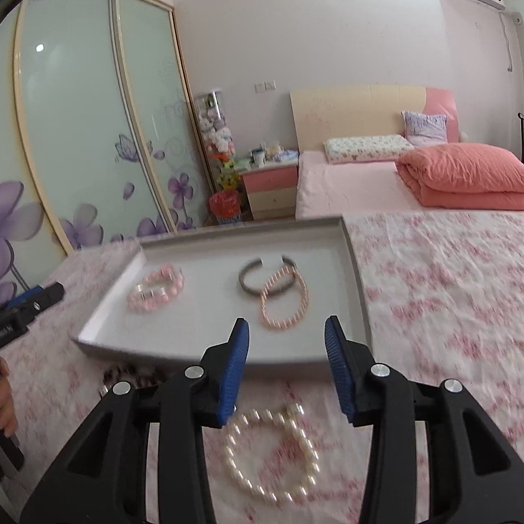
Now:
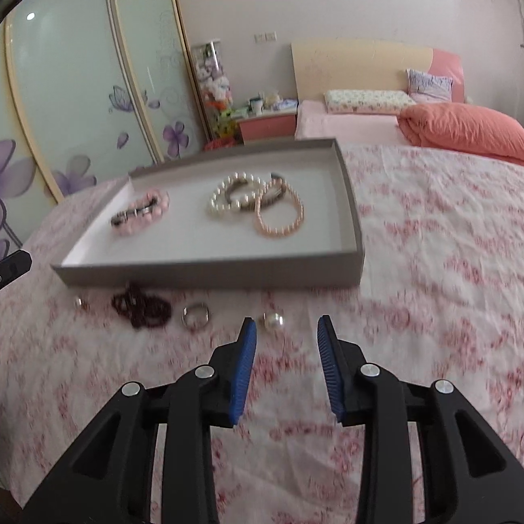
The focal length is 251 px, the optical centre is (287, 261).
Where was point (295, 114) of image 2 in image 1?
[296, 165]
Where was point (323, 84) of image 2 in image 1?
[322, 133]
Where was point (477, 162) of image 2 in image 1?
[477, 219]
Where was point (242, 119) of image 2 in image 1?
[245, 171]
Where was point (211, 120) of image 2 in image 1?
[215, 172]
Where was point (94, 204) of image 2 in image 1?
[105, 267]
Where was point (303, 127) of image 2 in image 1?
[305, 180]
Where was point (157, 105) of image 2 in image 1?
[162, 156]
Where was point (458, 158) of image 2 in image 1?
[458, 217]
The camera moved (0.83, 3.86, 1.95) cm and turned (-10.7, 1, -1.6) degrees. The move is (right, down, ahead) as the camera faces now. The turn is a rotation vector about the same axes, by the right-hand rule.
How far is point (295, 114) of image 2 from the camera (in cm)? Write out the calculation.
Same point in image 1: (296, 165)
Lens distortion: too large to triangulate
Depth ≈ 161.1 cm
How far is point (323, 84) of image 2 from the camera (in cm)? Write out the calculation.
Same point in image 1: (322, 133)
Lens distortion: too large to triangulate
Depth ≈ 163.7 cm
